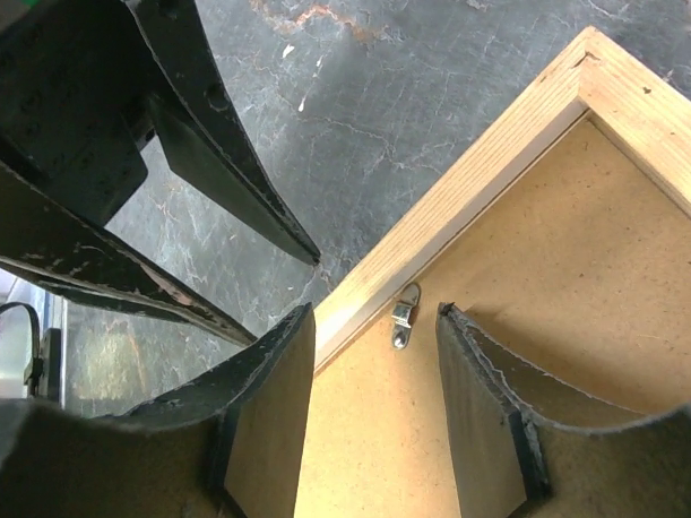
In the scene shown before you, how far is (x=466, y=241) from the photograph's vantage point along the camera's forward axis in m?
0.154

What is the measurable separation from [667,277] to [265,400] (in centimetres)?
9.5

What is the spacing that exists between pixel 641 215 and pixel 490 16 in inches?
4.04

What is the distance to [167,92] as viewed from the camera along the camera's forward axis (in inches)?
5.95

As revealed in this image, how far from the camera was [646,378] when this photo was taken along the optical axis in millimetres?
109

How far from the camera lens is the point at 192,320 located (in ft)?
0.572

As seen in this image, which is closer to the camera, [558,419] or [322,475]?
[558,419]

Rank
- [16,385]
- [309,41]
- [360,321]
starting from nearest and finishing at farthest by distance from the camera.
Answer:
1. [360,321]
2. [309,41]
3. [16,385]

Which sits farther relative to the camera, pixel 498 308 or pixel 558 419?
pixel 498 308

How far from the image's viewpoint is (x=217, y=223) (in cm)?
30.9

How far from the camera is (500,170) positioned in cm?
13.8

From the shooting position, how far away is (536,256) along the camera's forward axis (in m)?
0.135

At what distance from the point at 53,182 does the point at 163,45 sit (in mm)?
57

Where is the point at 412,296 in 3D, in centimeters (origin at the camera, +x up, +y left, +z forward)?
(-1.3, -2.3, 16.5)

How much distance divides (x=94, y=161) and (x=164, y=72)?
0.152ft

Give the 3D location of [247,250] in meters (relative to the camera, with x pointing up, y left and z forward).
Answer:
(0.005, 0.054, 0.276)

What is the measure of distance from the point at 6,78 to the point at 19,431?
0.119 metres

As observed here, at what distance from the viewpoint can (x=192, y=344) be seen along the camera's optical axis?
30.1cm

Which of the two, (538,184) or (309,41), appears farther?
(309,41)

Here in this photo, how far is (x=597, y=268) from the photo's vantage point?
12.2cm

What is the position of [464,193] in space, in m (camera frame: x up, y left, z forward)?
(0.020, -0.036, 0.146)

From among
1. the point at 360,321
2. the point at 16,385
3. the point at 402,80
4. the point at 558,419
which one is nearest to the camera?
the point at 558,419

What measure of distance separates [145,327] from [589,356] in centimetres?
31.9
